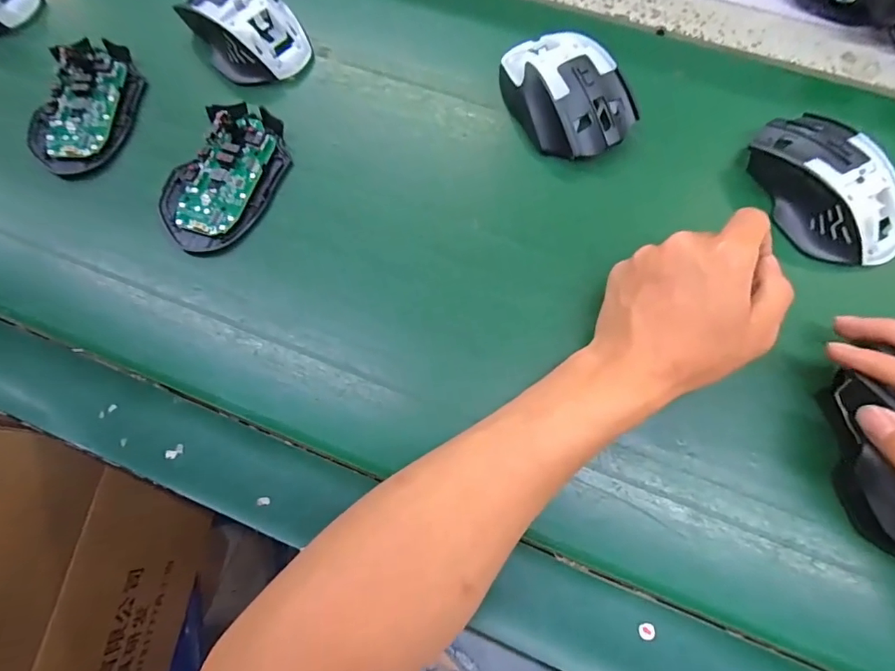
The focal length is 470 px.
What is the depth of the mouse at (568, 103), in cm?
34.4
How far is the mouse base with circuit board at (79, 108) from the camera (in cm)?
35.8
